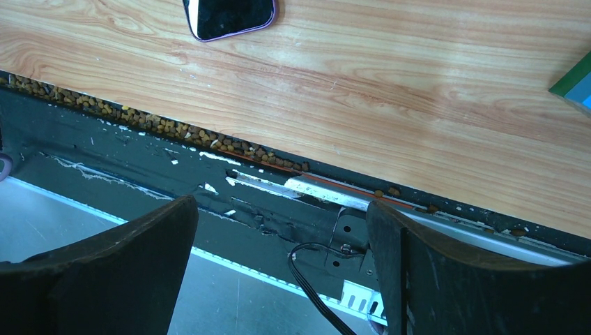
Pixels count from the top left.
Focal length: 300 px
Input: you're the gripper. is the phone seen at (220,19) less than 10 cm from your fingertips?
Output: Nope
